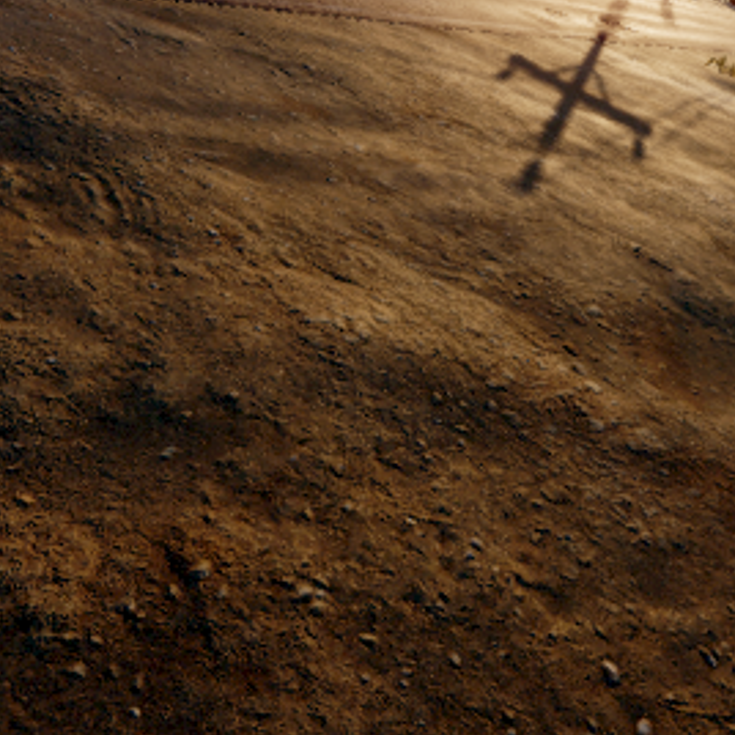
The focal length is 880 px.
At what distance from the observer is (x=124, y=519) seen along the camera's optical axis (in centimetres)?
363

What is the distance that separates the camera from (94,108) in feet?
21.6

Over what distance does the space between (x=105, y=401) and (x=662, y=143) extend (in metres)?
9.97

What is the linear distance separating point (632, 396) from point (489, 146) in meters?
4.17

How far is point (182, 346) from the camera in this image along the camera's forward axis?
4.53m

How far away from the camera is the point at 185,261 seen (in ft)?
17.1

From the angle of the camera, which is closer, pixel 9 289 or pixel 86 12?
pixel 9 289

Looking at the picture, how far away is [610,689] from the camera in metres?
3.67

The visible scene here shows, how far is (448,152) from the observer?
8.38 meters

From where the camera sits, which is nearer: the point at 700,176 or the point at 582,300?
the point at 582,300

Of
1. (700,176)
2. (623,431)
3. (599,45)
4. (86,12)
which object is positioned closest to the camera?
(623,431)

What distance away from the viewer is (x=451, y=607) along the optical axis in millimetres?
3765

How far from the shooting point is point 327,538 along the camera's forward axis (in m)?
3.87

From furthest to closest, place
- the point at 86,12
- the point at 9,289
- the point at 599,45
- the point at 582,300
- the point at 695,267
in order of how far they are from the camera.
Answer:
the point at 599,45 → the point at 86,12 → the point at 695,267 → the point at 582,300 → the point at 9,289

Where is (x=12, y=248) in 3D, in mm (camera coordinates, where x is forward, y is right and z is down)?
(4861, -1719, -638)

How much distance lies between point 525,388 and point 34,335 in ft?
8.48

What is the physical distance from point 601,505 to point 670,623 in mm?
745

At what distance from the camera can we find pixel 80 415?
400 cm

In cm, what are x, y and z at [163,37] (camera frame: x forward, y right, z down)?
(857, -188, -316)

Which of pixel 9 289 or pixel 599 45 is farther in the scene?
pixel 599 45

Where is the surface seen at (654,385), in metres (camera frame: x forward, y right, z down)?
(5.88, 1.98, 0.13)

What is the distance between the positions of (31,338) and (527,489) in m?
2.40

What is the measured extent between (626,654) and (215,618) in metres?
1.72
